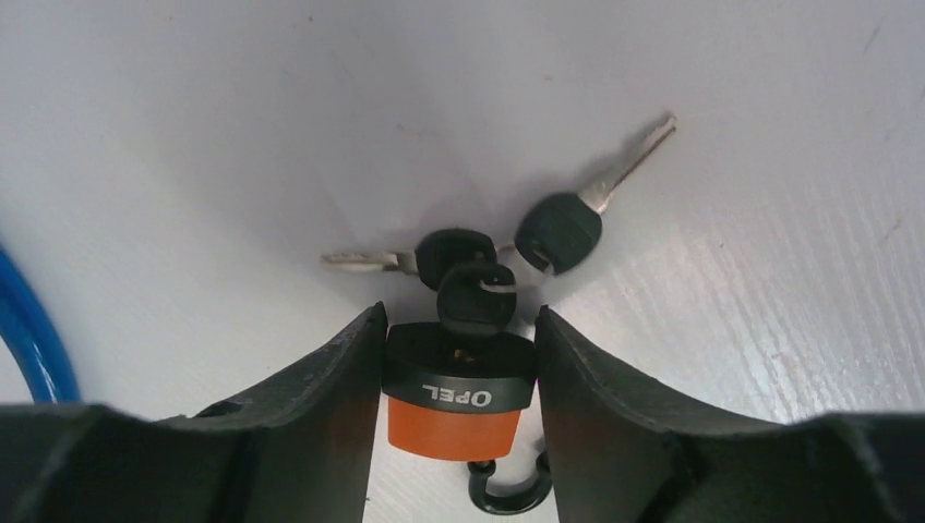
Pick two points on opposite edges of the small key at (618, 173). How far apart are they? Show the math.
Real size: about 5.6 cm
Endpoints: (529, 263), (674, 118)
Apparent size = sqrt((674 - 529)^2 + (263 - 118)^2) = 205 px
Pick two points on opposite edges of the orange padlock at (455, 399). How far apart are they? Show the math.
Real size: about 3.5 cm
Endpoints: (447, 459), (464, 337)
Apparent size = sqrt((464 - 447)^2 + (459 - 337)^2) = 123 px
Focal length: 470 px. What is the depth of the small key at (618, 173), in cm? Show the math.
Depth = focal length * real size / apparent size = 470 * 5.6 / 205 = 12.8 cm
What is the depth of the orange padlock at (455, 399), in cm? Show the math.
Depth = focal length * real size / apparent size = 470 * 3.5 / 123 = 13.4 cm
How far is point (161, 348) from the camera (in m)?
0.166
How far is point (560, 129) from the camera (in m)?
0.130
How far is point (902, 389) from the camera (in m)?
0.162
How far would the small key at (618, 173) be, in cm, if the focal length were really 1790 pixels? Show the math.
Depth = focal length * real size / apparent size = 1790 * 5.6 / 205 = 48.9 cm
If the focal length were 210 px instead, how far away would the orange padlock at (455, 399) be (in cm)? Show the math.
Depth = focal length * real size / apparent size = 210 * 3.5 / 123 = 6.0 cm
